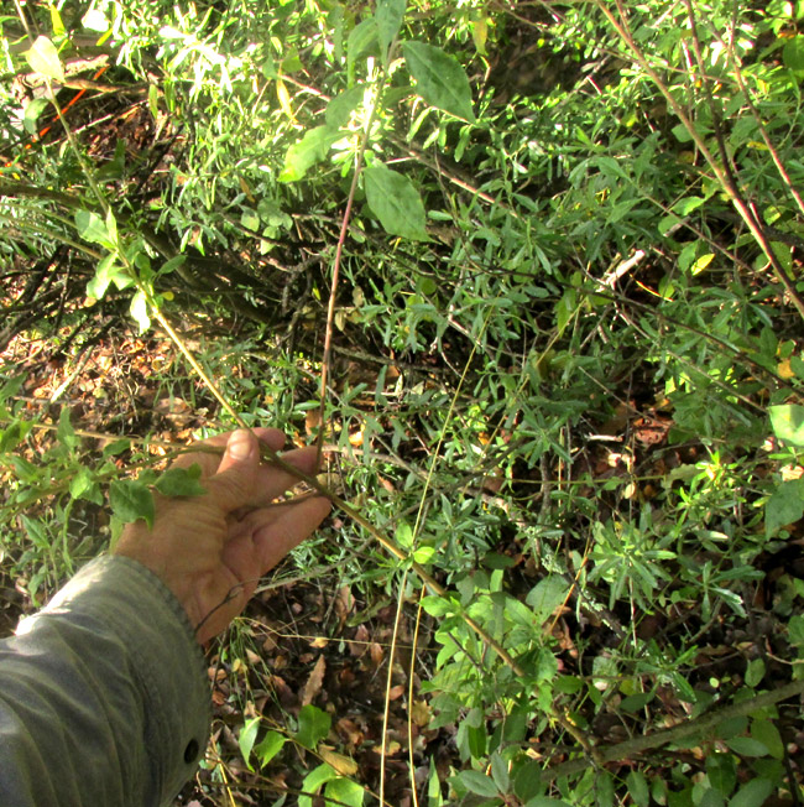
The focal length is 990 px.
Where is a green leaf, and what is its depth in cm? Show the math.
Location: (439, 79)
Edges: (408, 42), (474, 121)
Apparent size = sqrt((474 - 408)^2 + (121 - 42)^2) = 103 px
True size ≈ 6.6 cm
Distance from the camera = focal length * true size / apparent size = 990 * 6.6 / 103 = 63.4 cm
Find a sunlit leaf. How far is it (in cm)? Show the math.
Location: (307, 152)
Edges: (280, 181), (332, 129)
Apparent size = sqrt((332 - 280)^2 + (181 - 129)^2) = 74 px
True size ≈ 4.9 cm
Distance from the camera = focal length * true size / apparent size = 990 * 4.9 / 74 = 65.6 cm
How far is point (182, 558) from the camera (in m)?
0.914
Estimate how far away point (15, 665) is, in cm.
73.2
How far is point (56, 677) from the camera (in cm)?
74.0
